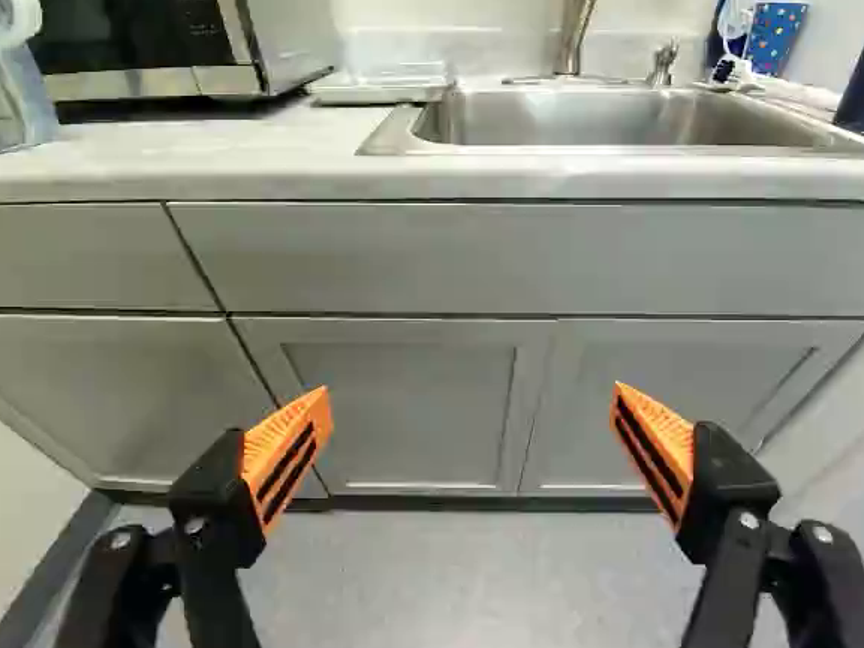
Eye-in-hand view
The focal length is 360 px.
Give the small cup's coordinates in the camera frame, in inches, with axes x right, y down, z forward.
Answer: (21.9, -20.6, 24.3)
